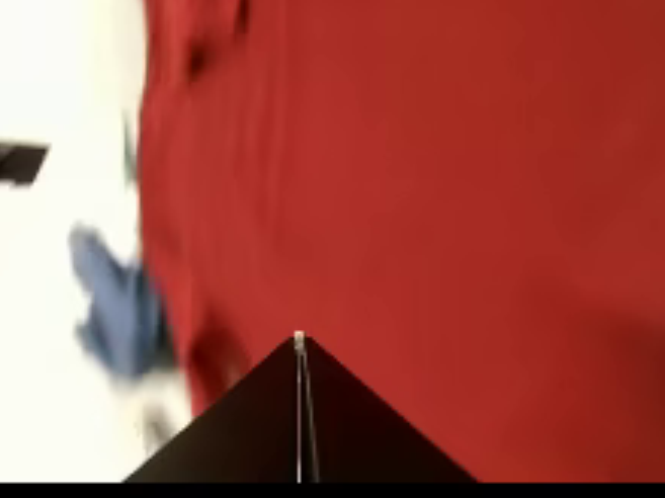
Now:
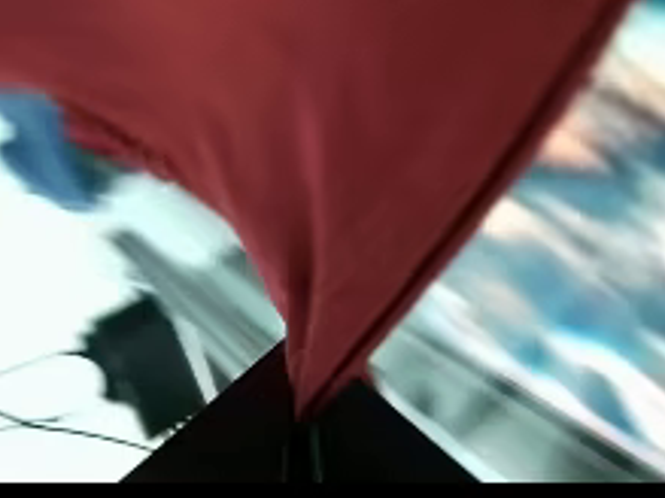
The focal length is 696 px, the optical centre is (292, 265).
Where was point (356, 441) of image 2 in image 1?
on the gripper
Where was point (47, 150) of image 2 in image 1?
[113, 343]
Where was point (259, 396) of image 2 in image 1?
on the gripper
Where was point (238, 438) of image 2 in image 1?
on the gripper
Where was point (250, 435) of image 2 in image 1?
on the gripper
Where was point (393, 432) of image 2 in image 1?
on the gripper
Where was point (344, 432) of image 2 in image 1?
on the gripper
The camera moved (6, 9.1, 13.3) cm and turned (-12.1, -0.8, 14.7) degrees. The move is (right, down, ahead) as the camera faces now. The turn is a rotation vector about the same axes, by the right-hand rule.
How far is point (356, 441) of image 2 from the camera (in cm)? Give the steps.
In image 1: it moves with the camera, so can't triangulate
Depth by eye ~ 13.5 cm
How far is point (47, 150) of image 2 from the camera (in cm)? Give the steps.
In image 1: (113, 343)
Lens distortion: small
Corrected for the turn = (113, 343) rotated by (12.1, 0.8, -14.7) degrees = (131, 238)
Parallax in y = 238 - 150 = 88 px
Pixels from centre = 238 - 265 = -27 px
Depth = (focal length * move down - pixels from centre * move ahead) / parallax = (696 * 9.1 - (-27) * 13.3) / 88 = (6333.6 - (-359.1)) / 88 = 6692.7 / 88 = 76.1 cm
